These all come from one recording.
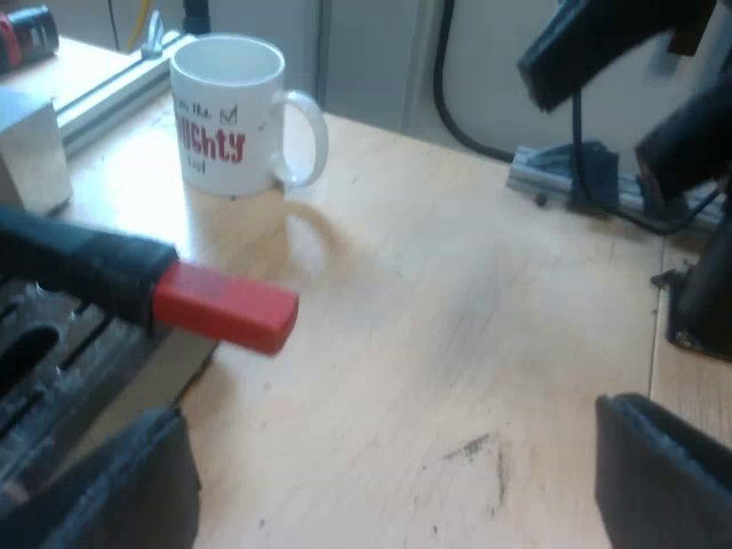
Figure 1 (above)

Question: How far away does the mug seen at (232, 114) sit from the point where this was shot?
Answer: Roughly 19.2 in.

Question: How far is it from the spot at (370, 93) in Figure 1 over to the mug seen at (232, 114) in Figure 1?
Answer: Around 39.2 in.

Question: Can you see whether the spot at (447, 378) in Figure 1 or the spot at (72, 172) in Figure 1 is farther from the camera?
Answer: The more distant is the spot at (72, 172) in Figure 1.

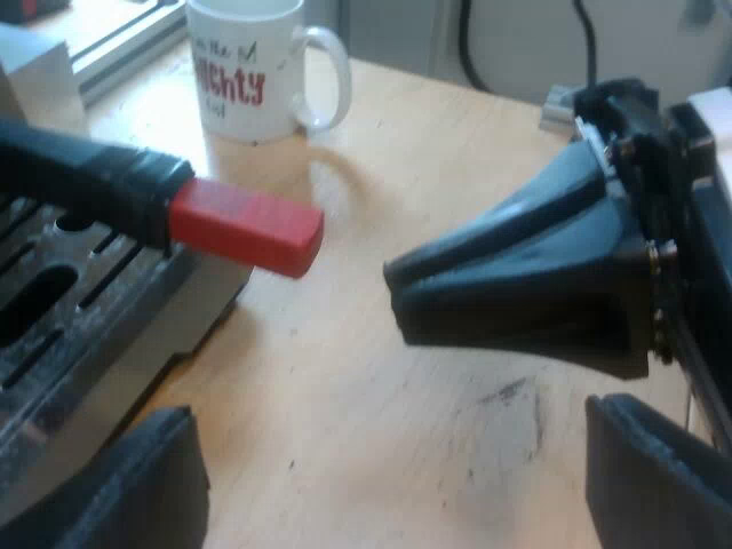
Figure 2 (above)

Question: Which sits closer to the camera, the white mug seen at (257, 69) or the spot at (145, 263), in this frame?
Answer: The spot at (145, 263) is nearer the lens.

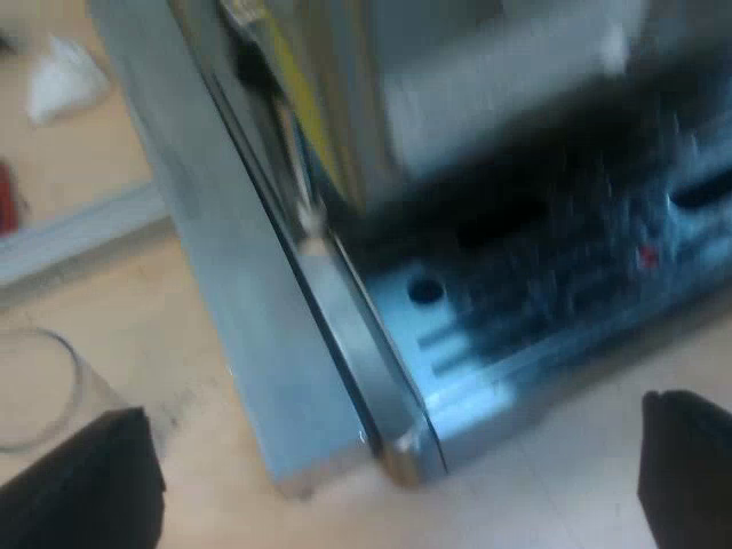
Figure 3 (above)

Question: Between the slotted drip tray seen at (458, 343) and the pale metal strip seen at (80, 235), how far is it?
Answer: That's roughly 9.8 in.

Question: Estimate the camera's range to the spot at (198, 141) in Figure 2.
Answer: Roughly 20.1 in from the viewpoint.

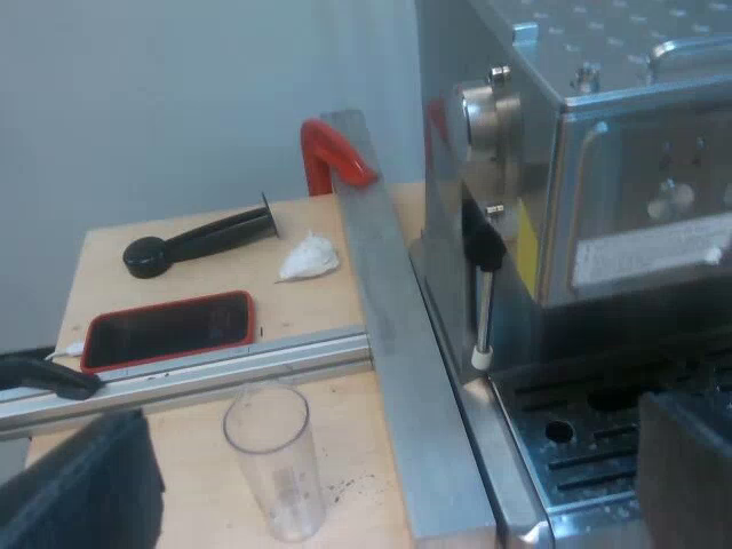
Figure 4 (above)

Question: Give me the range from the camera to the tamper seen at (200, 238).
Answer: Depth: 28.5 in.

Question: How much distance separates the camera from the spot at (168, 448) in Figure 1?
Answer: I'd say 4.2 in.

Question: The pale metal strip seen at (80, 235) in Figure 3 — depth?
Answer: Around 17.2 in.

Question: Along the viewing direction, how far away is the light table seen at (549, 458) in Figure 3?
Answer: About 14.9 in.

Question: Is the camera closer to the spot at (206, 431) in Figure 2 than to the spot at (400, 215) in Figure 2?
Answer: yes

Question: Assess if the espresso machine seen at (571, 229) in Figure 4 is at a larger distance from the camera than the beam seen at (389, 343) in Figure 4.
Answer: no

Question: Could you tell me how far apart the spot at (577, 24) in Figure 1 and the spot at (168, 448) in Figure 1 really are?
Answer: Roughly 7.9 in in a straight line.

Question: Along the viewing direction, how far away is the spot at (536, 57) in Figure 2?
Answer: I'd estimate 56.2 in.

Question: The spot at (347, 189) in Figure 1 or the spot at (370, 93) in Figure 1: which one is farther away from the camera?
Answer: The spot at (370, 93) in Figure 1 lies farther out.

